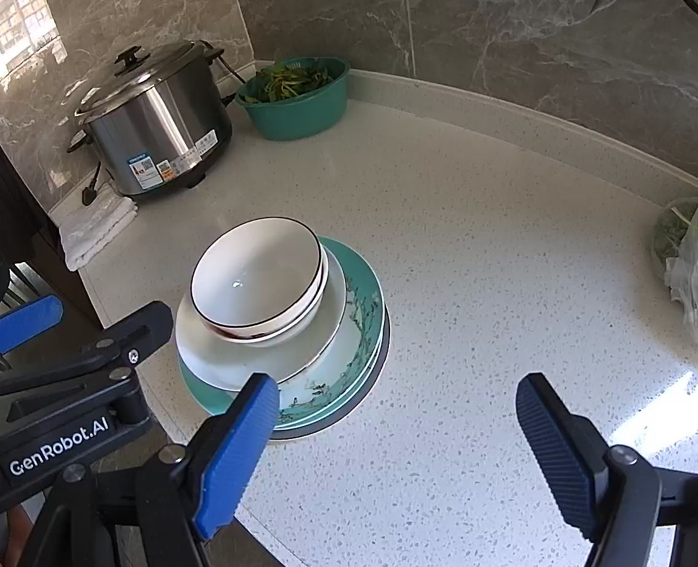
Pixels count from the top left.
<question>Is pixel column 449, row 179 further back in the scene than pixel column 377, row 67?</question>
<answer>Nope.</answer>
<question>I need to know: is pixel column 250, row 193 over 0.26 m from the camera?</question>
<answer>Yep.</answer>
<question>I need to know if pixel column 313, row 180 is closer than 0.26 m to the camera.</question>
<answer>Nope.</answer>
<question>between pixel column 175, row 362 and pixel column 676, row 452 which is further from camera
Use a full sentence.</question>
<answer>Checking pixel column 175, row 362 against pixel column 676, row 452, the farther from the camera turns out to be pixel column 175, row 362.</answer>
<question>How far does pixel column 580, row 96 lie from the point of view of this shot? Use a full sentence.</question>
<answer>The z-distance from the camera to pixel column 580, row 96 is 0.370 m.</answer>
<question>Calculate the distance from pixel column 580, row 96 to pixel column 676, row 452. Use a full sentence.</question>
<answer>A string stretched from pixel column 580, row 96 to pixel column 676, row 452 would measure 0.424 m.</answer>
<question>how far pixel column 175, row 362 from pixel column 313, row 180
Use a full sentence.</question>
<answer>The segment joining pixel column 175, row 362 and pixel column 313, row 180 has a length of 0.307 m.</answer>
<question>If I drew a straight line from pixel column 449, row 179 to pixel column 250, row 193, how long would it be? Use a full sentence.</question>
<answer>The vector from pixel column 449, row 179 to pixel column 250, row 193 has a length of 0.289 m.</answer>
